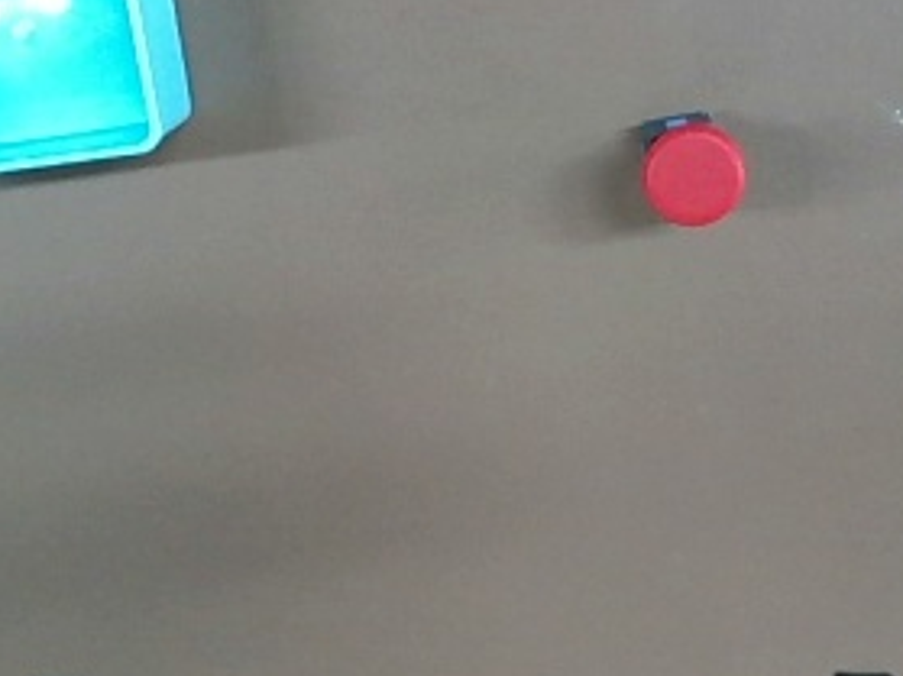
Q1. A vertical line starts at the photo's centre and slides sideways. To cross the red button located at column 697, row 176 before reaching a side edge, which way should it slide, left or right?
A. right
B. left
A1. A.

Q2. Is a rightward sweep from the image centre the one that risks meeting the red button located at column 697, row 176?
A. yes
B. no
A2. A.

